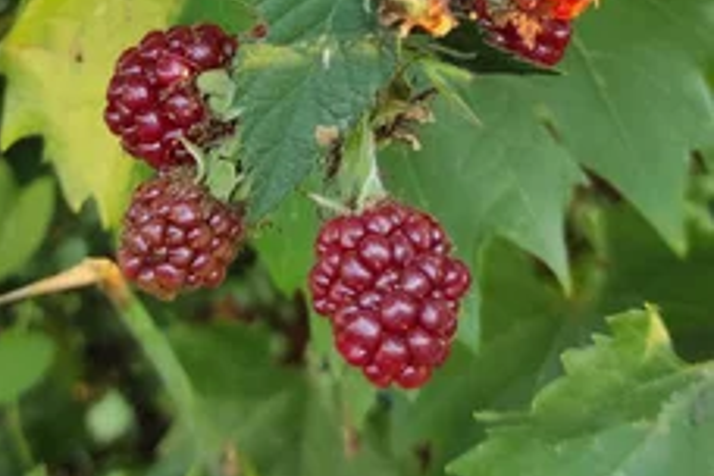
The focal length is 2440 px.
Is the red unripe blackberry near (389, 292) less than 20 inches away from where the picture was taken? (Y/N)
Y
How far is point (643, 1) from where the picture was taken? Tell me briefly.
Somewhere near 13.4 inches.
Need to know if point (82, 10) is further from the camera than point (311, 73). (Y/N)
Y
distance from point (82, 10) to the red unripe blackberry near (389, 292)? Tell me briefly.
Straight line: 4.0 inches.
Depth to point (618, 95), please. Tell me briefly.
Close to 13.8 inches.
